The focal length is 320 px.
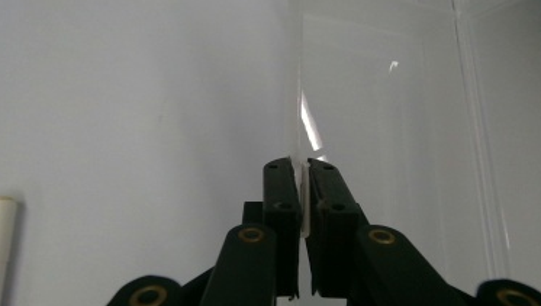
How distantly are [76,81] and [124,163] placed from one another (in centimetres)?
5.5

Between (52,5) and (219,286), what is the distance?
20.8 cm

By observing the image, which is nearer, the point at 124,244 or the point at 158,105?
the point at 124,244

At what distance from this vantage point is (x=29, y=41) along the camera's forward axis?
0.576 ft

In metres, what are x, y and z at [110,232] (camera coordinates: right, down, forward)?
(-0.078, 0.039, 0.152)

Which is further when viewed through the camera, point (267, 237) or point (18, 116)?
point (18, 116)

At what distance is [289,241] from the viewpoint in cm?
8.3

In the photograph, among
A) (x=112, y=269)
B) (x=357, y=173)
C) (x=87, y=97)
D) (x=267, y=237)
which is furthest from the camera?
(x=87, y=97)

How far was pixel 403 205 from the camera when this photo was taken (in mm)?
129

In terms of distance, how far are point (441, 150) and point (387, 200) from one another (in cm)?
3.4

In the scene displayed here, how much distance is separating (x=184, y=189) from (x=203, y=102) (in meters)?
0.054

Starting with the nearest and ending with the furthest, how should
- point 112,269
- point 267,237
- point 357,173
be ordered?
1. point 267,237
2. point 357,173
3. point 112,269

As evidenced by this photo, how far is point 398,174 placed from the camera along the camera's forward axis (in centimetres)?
13.2

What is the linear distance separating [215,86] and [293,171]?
0.436ft

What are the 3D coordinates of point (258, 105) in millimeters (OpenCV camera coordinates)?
(-7, -30, 197)

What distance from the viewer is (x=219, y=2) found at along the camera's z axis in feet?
0.715

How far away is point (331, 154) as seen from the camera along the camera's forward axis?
0.127 meters

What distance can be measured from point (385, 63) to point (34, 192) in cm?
17.7

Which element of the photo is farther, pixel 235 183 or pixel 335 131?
pixel 235 183

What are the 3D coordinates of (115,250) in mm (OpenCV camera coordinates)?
(-75, 47, 150)

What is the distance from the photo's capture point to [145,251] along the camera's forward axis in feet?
0.503

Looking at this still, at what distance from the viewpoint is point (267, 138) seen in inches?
7.52

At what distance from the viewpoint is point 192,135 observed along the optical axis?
18.0 centimetres
